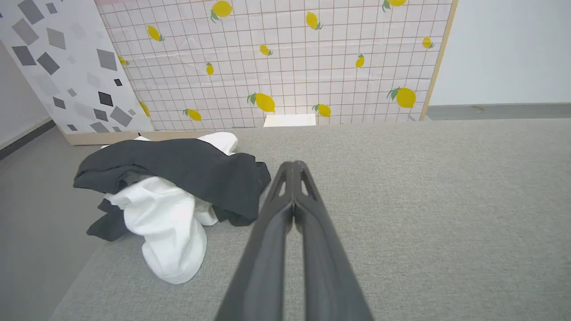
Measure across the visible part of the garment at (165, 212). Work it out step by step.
Physical span ≈ 11.0 cm
Edge pixels: (145, 179), (200, 267)
Span in pixels = √((200 − 145)² + (267 − 179)²) = 104 px
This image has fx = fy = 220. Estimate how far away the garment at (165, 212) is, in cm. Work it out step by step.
Depth = focal length × physical span / span in pixels = 220 × 11.0 / 104 = 23.3 cm
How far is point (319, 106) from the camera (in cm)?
96.8
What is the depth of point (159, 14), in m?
0.786
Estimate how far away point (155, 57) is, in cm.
88.3
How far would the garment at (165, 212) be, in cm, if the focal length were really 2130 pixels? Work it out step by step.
Depth = focal length × physical span / span in pixels = 2130 × 11.0 / 104 = 225.3 cm
